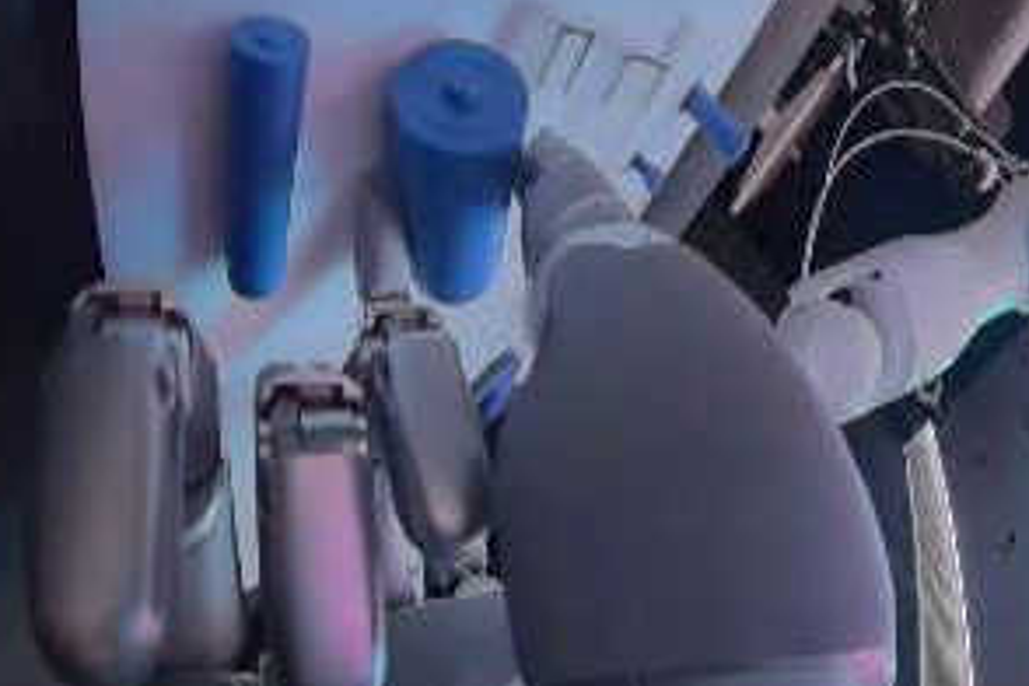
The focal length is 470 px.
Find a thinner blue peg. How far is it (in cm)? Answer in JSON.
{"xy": [260, 148], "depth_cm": 7.6}
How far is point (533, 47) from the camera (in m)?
0.131
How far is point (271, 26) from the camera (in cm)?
7.2
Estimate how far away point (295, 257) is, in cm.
12.4
